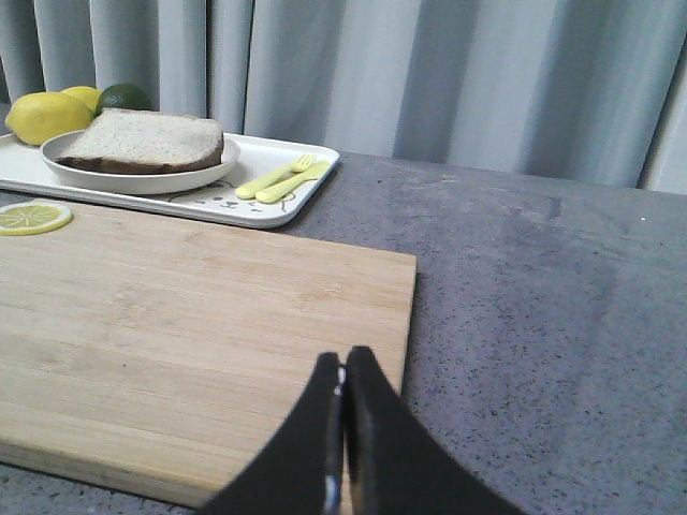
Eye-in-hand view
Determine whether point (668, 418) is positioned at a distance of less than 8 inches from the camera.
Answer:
no
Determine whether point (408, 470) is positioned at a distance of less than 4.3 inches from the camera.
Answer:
yes
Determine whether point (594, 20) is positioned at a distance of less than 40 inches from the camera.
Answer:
yes
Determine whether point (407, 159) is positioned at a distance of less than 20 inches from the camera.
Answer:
no
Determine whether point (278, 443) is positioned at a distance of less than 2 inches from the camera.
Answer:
no
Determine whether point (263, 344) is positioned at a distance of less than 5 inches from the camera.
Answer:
no
